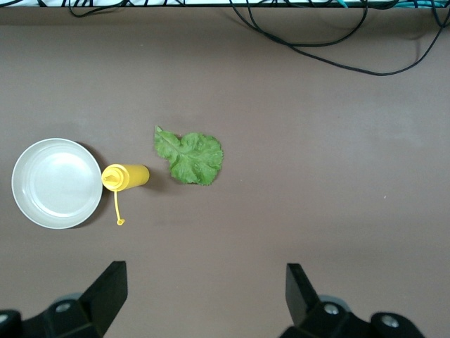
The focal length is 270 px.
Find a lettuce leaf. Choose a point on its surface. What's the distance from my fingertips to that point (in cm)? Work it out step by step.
Where the fingertips would meet: at (208, 269), depth ≈ 16.4 cm
Lettuce leaf: at (189, 159), depth ≈ 59.8 cm
Ahead = object depth - fingertip depth = 59.8 - 16.4 = 43.4 cm
Right of the fingertips ≈ -7.1 cm
Down from the fingertips ≈ -8.3 cm
Distance = sqrt(ahead^2 + right^2 + down^2) = sqrt(43.4^2 + (-7.1)^2 + (-8.3)^2) = 44.8 cm
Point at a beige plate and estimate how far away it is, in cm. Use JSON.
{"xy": [56, 182], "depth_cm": 60.5}
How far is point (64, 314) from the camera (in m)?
0.10
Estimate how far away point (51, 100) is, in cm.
60.7
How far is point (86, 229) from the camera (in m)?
0.61
